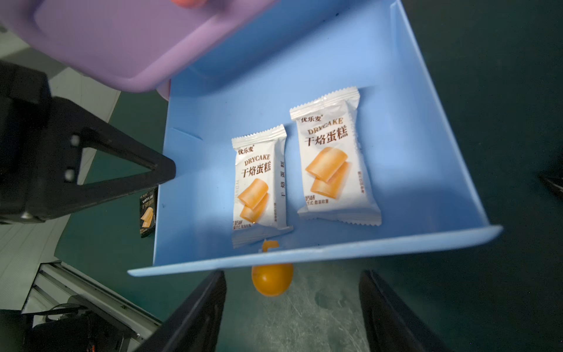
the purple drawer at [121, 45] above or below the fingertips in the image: Above
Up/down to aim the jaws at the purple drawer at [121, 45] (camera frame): Up
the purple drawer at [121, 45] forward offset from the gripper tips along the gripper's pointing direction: 8 centimetres
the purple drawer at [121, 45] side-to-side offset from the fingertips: 10 centimetres to the left
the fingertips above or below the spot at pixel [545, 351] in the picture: Above
